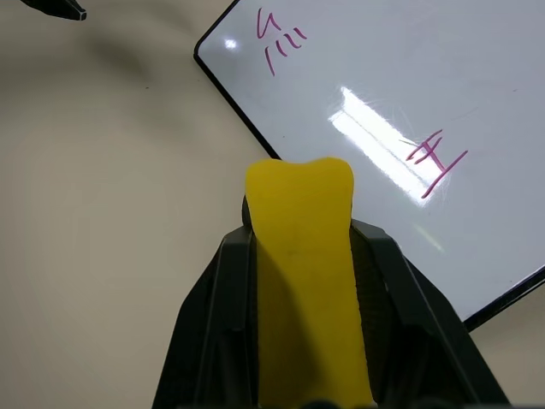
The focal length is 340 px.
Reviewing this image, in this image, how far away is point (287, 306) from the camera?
3.27 inches

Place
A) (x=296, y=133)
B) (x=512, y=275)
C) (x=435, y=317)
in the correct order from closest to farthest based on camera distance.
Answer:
(x=435, y=317)
(x=512, y=275)
(x=296, y=133)

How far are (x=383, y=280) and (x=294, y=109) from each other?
6.99 inches

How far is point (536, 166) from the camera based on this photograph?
6.45 inches

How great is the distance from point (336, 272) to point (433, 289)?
2.4 cm

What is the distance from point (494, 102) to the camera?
17.6 cm

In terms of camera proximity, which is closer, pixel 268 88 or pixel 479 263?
pixel 479 263

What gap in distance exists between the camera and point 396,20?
0.206 m

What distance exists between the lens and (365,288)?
0.079 metres

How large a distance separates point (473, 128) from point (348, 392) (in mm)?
159

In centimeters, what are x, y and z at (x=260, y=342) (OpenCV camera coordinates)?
(-0.3, 3.3, 7.9)

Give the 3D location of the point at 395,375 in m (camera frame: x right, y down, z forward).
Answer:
(0.024, 0.033, 0.066)

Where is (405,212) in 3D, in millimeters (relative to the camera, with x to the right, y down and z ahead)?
(73, 4, 187)

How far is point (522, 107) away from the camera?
170 mm

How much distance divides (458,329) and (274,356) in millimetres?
40

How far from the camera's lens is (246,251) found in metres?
0.077

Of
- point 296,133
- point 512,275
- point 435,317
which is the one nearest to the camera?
point 435,317

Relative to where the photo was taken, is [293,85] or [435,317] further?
[293,85]

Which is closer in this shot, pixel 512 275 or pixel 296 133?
pixel 512 275

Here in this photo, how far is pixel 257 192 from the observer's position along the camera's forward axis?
95 millimetres

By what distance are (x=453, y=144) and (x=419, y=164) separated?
20mm

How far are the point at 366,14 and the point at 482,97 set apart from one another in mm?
90

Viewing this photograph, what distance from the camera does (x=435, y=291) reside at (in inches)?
2.69
